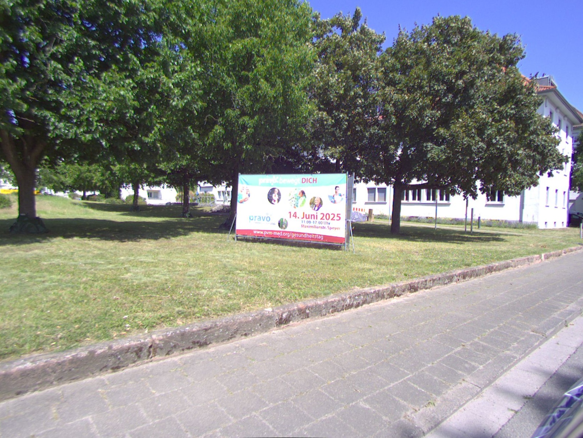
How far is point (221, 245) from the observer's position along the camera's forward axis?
32.1ft

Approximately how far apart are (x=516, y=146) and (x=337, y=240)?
8550mm

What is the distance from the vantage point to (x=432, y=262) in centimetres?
771

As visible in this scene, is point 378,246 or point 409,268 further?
point 378,246

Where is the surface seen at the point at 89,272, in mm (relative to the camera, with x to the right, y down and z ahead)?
(-3115, 799, 5552)

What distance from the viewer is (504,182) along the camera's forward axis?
16799 mm

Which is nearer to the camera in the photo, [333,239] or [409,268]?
[409,268]

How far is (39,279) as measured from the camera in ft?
15.5

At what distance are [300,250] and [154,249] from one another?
140 inches

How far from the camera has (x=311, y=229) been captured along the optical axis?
975cm

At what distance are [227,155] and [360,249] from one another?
27.9ft

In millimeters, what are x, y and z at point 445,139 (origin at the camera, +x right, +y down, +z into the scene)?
(6114, -3040, 14426)

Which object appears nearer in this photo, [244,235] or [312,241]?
[312,241]

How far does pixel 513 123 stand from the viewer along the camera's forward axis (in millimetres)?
12063

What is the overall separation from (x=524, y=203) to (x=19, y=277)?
3294 centimetres

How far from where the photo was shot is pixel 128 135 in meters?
9.78

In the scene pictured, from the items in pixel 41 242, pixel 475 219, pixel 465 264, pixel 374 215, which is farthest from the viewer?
pixel 374 215

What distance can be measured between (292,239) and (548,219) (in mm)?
28521

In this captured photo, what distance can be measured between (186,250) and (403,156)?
10.5m

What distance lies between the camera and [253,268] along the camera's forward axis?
6426 mm

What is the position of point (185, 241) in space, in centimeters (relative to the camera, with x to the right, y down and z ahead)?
(-312, 63, 1062)

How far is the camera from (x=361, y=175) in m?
16.7

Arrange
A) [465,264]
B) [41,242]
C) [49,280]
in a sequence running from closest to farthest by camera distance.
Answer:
[49,280] → [465,264] → [41,242]
